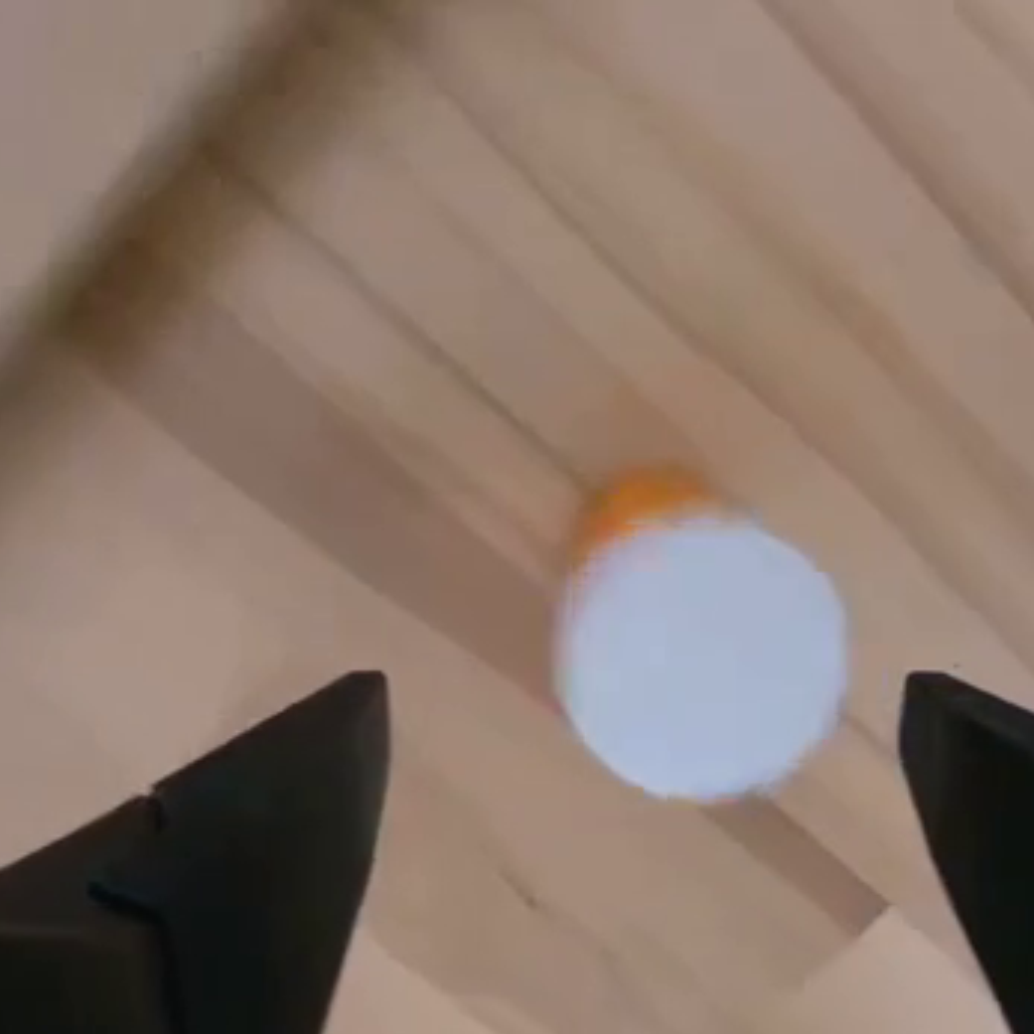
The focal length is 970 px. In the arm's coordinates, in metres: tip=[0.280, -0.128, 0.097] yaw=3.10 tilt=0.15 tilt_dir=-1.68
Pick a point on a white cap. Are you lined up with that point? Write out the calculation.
White cap: at (701, 615)
Going straight down, the gripper lands at: (634, 613)
Error right in the image ≈ 0.011 m
Error up in the image ≈ -0.002 m
Image right, in the arm's axes = (cos(yaw), sin(yaw)) = (cos(3.10), sin(3.10)) = (-0.999, 0.042)
Image up, in the arm's axes = (-sin(yaw), cos(yaw)) = (-0.042, -0.999)
Move = error right * image right + error up * image up = 0.011 * (-0.999, 0.042) + (-0.002) * (-0.042, -0.999) = (-0.011, 0.002) m
Target = tip + move = (0.280, -0.128) + (-0.011, 0.002) = (0.269, -0.126) m
Length of the move = sqrt((-0.011)^2 + 0.002^2) = 0.011 m
Lined up (within 0.02 m)? 0.011 < 0.02, so yes
